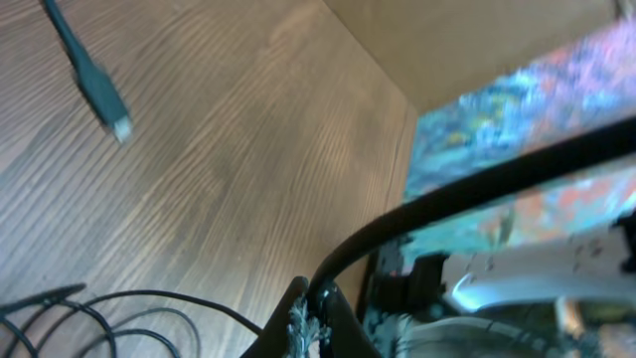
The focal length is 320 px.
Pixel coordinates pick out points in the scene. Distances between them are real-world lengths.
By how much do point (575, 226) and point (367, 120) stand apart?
2.700 ft

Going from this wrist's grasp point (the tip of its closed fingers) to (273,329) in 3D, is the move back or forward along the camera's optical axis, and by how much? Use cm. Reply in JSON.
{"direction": "back", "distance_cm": 3.2}

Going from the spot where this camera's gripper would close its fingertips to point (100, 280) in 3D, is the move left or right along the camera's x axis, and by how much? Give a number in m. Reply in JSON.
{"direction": "left", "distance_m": 0.221}

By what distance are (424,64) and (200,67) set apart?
55.8cm

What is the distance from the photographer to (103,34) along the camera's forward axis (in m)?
0.402

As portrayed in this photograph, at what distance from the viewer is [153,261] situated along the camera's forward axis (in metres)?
0.363

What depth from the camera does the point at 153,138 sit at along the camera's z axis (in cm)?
40.4

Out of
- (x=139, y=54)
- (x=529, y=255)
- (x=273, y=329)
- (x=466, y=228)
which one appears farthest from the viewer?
(x=466, y=228)

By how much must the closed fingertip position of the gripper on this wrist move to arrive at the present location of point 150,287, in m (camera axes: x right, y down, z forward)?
(-0.185, 0.085, 0.257)

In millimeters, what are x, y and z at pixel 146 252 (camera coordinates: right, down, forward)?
(-194, 81, 361)

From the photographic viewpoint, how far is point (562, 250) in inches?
12.84

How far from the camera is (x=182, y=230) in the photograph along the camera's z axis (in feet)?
1.290

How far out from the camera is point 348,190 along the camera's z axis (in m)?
0.615

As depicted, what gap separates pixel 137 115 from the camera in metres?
0.399

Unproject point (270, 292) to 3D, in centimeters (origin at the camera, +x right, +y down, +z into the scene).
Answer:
(-6.7, 15.6, 44.5)

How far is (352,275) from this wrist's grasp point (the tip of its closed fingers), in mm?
479

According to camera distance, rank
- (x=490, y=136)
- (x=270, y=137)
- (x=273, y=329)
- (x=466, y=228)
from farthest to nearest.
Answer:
(x=466, y=228) → (x=490, y=136) → (x=270, y=137) → (x=273, y=329)

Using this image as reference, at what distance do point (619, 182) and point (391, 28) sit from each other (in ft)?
2.610

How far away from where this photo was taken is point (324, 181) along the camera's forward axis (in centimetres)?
58.0

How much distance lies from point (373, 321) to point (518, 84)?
26.28 inches

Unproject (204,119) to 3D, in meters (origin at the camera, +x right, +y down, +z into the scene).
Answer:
(-0.164, -0.085, 0.459)

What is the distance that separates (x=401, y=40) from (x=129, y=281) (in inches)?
29.05

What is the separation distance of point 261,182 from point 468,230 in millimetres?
897

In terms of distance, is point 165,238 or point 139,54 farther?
point 139,54

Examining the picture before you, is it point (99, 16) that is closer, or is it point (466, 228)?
point (99, 16)

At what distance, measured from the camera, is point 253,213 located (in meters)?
0.466
